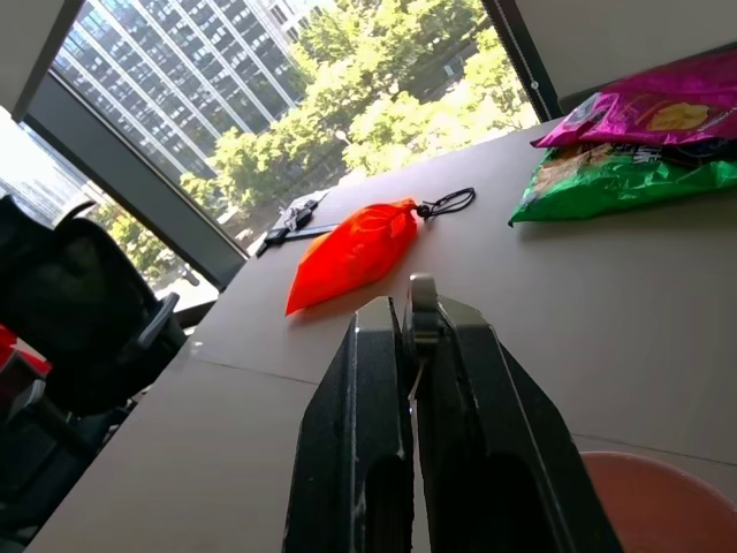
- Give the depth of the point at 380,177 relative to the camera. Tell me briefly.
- Roughly 75.3 centimetres from the viewpoint.
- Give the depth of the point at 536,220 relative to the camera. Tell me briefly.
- Roughly 42.3 centimetres from the viewpoint.
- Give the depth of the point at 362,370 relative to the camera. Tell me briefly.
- Roughly 6.9 centimetres from the viewpoint.
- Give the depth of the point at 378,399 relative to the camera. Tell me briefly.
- Roughly 6.4 centimetres from the viewpoint.
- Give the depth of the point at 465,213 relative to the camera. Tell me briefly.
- Roughly 52.1 centimetres from the viewpoint.
